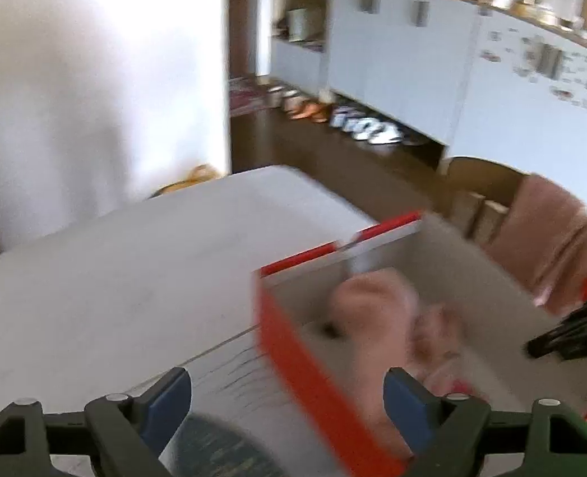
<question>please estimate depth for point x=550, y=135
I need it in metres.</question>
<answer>1.568</answer>
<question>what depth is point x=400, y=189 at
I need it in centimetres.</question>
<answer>208.0</answer>
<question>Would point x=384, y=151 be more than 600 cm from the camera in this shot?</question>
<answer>no</answer>
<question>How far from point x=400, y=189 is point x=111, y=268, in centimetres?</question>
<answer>178.4</answer>
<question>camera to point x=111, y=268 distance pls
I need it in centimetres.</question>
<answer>49.5</answer>
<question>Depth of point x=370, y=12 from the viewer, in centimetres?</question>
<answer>208.5</answer>
